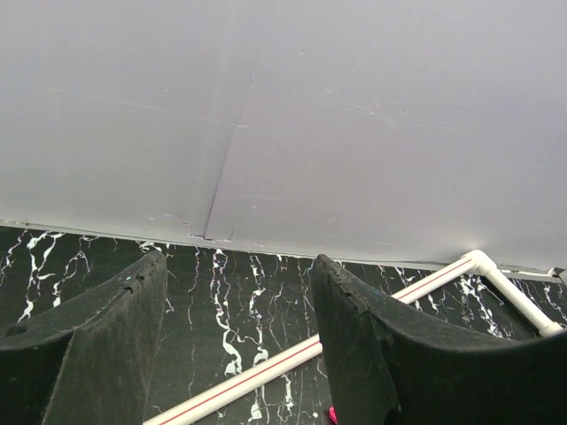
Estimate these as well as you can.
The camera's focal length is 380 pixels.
In this image, the depth of the point at 67,73 is roughly 16 in.
From the lens, the point at 219,382 is about 19 in away.
From where the picture was taken, the point at 547,118 is about 22 in away.
The straight-line distance between the point at 190,125 and the point at 156,371 is 12 in.
Seen from the camera, the point at 262,27 lies at a depth of 16 in.
